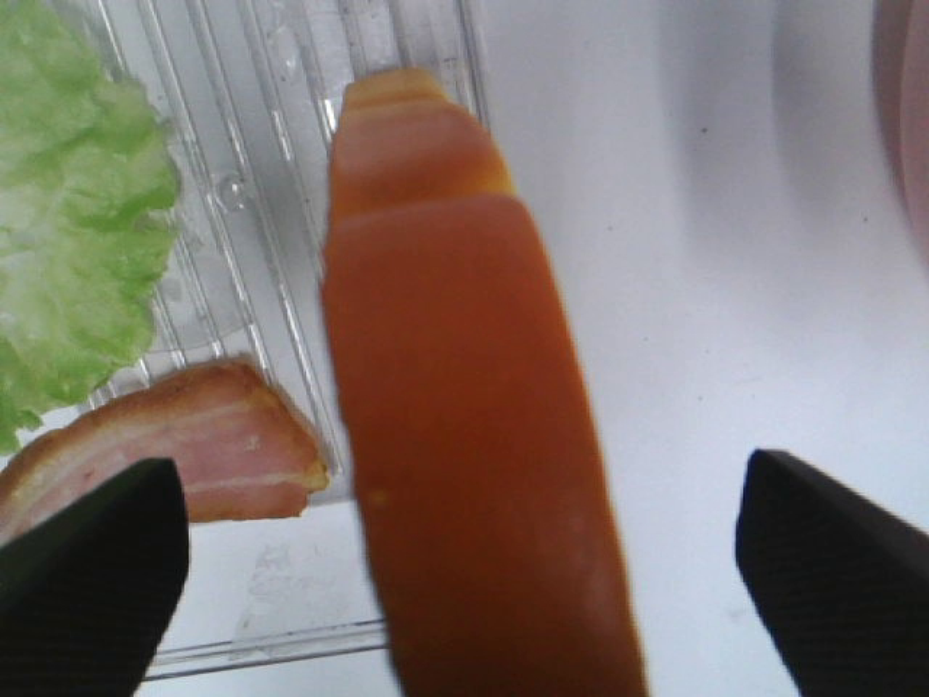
Prompt: What's the distance from the claw tips to the lettuce?
A: 2.6 inches
B: 4.8 inches
Response: B

